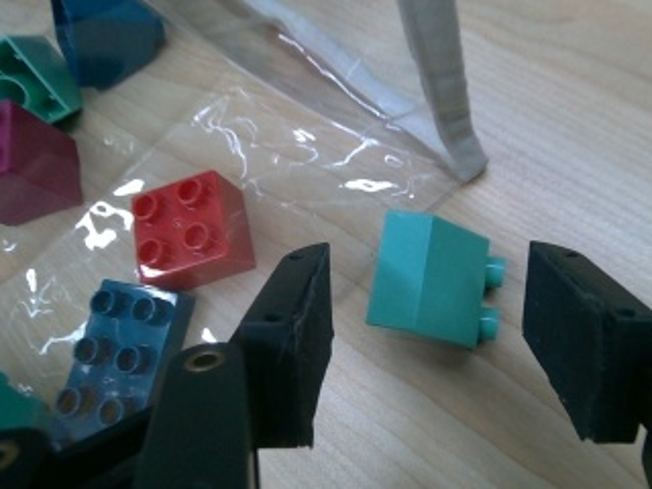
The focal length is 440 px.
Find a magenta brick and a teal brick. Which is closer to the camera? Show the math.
Magenta brick: pixel (19, 155), depth ≈ 15.3 cm
Teal brick: pixel (437, 267), depth ≈ 11.8 cm
Compare the depths: 11.8 < 15.3
Answer: teal brick
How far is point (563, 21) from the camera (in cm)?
16.4
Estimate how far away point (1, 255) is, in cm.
17.5
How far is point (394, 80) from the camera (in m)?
0.168
